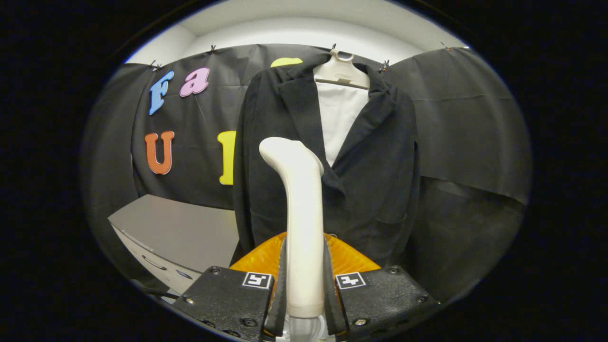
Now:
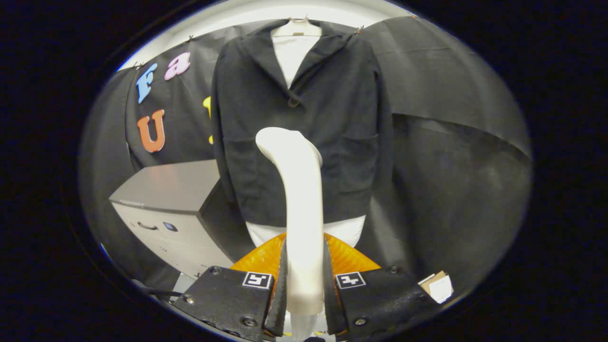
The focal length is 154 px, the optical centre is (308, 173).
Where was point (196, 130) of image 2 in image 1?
[206, 165]
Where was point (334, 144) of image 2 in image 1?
[366, 227]
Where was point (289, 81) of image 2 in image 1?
[331, 155]
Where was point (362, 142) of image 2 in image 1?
[392, 224]
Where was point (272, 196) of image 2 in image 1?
hidden
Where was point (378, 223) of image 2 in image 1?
hidden
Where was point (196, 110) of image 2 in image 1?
[208, 143]
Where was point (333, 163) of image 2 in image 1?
[362, 243]
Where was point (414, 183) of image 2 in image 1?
[422, 240]
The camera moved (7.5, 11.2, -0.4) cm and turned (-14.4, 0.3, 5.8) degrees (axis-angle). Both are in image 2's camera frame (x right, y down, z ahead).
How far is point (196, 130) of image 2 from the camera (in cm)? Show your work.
Same point in image 1: (206, 165)
Lens distortion: too large to triangulate
Estimated depth ~ 64.1 cm
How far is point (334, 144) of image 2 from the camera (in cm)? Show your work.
Same point in image 1: (366, 227)
Lens distortion: too large to triangulate
Estimated depth ~ 30.9 cm
